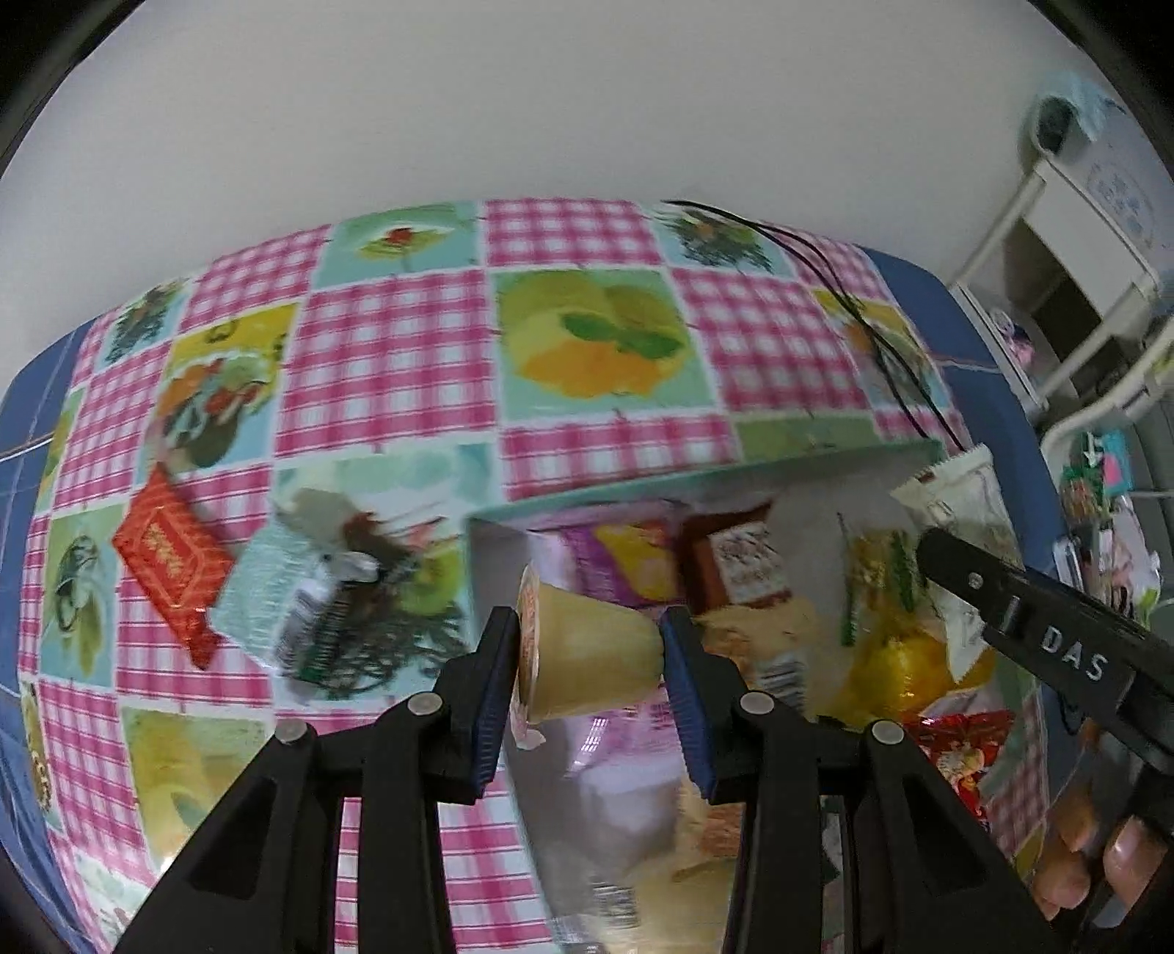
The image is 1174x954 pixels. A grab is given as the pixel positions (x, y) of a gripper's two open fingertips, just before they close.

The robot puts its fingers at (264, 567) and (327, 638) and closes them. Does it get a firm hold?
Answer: No

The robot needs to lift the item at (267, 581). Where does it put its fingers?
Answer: [[258, 673], [346, 528]]

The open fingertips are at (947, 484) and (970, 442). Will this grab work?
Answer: No

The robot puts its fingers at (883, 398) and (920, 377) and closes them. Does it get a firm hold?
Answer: Yes

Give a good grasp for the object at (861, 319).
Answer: [[870, 383], [900, 350]]

